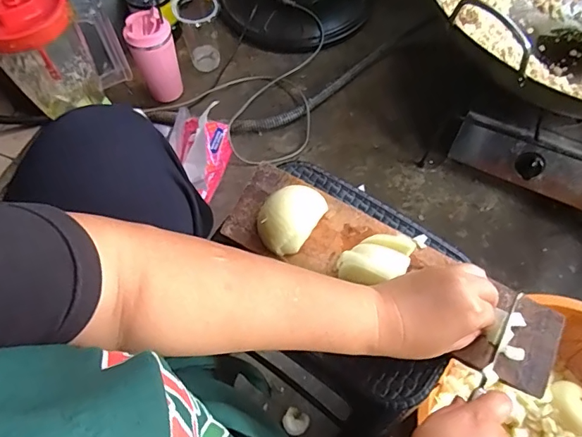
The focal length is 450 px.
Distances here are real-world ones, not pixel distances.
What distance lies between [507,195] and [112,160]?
72.4cm

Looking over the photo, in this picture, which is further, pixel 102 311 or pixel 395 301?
pixel 395 301

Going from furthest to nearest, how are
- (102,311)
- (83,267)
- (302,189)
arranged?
(302,189), (102,311), (83,267)

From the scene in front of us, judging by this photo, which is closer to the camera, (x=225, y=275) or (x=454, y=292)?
(x=225, y=275)

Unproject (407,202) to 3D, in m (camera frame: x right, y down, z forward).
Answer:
(0.223, -0.030, 0.861)

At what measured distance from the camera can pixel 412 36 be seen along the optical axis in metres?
1.009

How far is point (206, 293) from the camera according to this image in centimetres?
31.4

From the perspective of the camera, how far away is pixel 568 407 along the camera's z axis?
24.53 inches

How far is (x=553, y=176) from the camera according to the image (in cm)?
80.5

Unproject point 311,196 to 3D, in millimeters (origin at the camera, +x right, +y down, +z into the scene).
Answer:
(21, -24, 478)

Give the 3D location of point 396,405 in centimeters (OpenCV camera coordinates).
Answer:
(10.1, 17.9, 43.2)

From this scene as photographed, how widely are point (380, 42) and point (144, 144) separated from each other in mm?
756

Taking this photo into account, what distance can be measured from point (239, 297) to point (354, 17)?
0.916m

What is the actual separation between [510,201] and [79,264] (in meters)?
0.806

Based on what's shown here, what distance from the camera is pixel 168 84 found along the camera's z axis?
3.027 feet

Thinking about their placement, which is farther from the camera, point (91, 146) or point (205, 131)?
point (205, 131)

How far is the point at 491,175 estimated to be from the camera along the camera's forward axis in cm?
86.7

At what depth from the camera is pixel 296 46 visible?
1036mm

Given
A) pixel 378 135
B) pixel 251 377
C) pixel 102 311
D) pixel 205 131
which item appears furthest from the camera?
pixel 378 135

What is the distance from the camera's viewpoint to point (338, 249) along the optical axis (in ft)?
1.541

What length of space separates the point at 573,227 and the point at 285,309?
2.336ft

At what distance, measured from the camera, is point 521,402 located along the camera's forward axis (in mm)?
645

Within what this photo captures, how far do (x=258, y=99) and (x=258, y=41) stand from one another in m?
0.169
